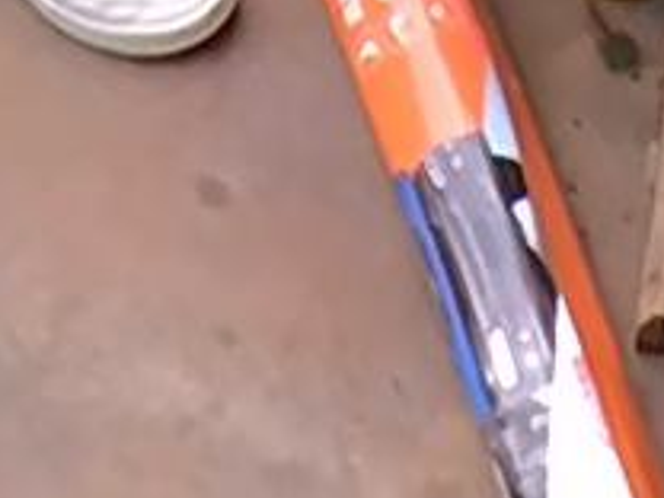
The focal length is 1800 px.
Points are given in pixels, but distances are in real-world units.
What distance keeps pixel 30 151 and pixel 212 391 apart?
0.21m

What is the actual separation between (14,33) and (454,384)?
0.41m

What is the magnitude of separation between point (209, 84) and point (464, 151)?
21.2cm

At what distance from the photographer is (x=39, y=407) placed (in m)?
1.21

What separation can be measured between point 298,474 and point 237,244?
0.17 m

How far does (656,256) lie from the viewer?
43.94 inches

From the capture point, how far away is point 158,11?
1.25 m

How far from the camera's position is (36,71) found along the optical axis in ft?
4.21

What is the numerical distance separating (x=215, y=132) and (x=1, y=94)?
0.15 meters

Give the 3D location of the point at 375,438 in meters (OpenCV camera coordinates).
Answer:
(0.028, 0.123, 1.168)

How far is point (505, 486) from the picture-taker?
1109 millimetres

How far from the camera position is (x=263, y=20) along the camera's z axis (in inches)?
50.59

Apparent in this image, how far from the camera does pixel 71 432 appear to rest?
1.20m

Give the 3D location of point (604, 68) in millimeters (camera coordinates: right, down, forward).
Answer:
(192, -127, 1259)

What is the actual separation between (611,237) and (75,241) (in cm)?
36.1

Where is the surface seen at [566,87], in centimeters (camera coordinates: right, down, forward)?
(16.5, -11.4, 126.2)

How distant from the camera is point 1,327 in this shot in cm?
121.9

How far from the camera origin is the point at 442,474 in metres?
1.16
